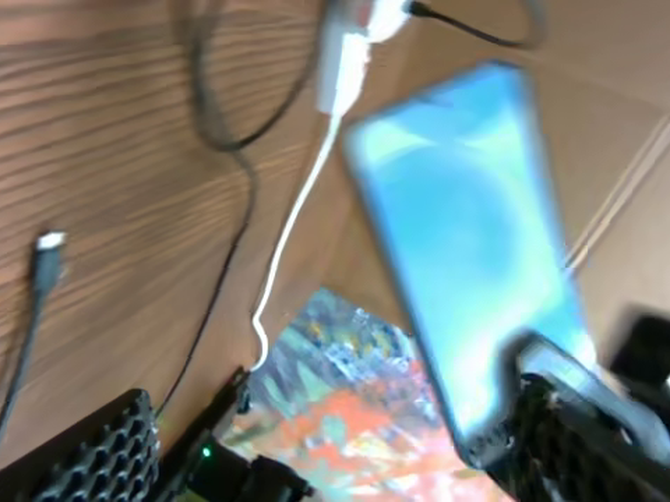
Left or right: where is the phone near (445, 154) relative to the jaws? -> right
Which direction along the image's vertical axis must the gripper shift to point at the phone? -> up
Tell me how much farther the gripper must advance to line up with the phone. Give it in mm. -> 97
